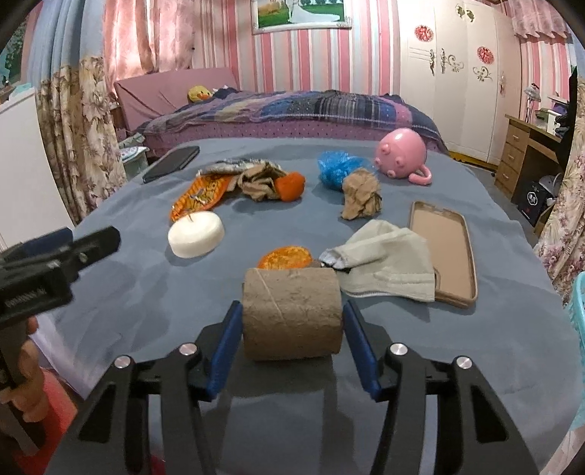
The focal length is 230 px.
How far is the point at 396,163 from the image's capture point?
1.035 ft

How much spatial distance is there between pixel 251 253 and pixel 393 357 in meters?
0.162

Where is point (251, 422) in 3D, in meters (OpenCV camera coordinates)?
(-0.022, 0.101, 0.097)

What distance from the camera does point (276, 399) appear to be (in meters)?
0.108

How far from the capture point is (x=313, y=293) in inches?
4.82

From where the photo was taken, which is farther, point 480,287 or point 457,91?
point 457,91

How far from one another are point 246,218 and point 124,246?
15.7 cm

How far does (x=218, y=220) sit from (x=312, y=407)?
0.627 feet

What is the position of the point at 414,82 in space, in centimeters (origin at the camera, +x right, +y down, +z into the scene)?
(125.5, -161.2, 177.5)

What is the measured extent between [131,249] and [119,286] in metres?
0.059

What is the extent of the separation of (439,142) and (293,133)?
0.789m

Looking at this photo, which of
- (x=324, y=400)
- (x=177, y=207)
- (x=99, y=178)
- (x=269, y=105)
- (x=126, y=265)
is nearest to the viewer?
(x=324, y=400)

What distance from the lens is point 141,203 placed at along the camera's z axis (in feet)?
1.022

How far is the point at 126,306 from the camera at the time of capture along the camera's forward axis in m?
0.161

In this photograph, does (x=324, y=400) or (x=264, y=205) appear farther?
(x=264, y=205)

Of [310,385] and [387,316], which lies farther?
[387,316]

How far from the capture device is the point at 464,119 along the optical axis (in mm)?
1777

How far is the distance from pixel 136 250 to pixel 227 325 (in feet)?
0.655

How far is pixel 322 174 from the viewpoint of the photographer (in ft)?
1.003

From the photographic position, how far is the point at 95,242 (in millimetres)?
106

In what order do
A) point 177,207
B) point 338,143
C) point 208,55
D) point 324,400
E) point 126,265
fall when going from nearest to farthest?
point 324,400, point 126,265, point 177,207, point 338,143, point 208,55

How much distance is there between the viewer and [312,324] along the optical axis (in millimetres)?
114

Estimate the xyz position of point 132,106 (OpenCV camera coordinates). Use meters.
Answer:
(-1.361, -1.132, 1.407)
